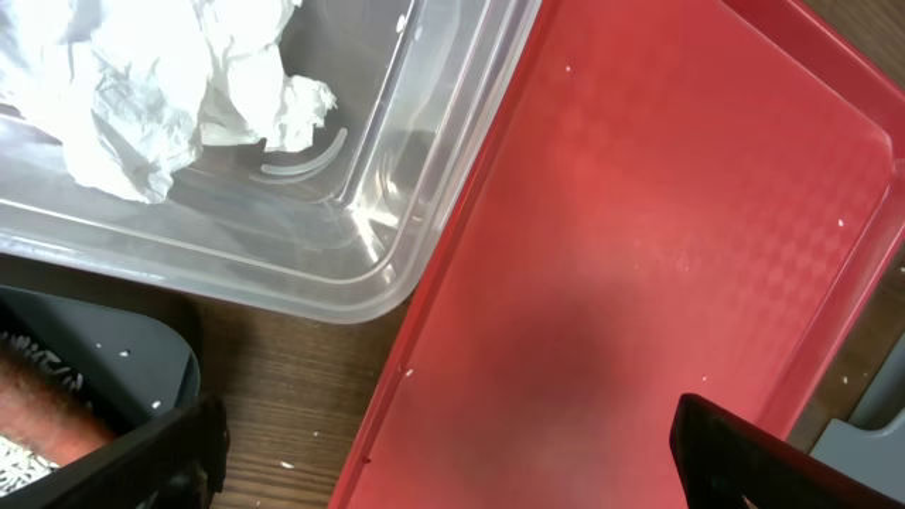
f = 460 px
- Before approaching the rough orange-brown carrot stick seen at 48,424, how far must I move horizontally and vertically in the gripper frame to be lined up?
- 16.2 cm left, then 6.9 cm down.
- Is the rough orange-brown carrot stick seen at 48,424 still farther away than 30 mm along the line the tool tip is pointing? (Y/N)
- Y.
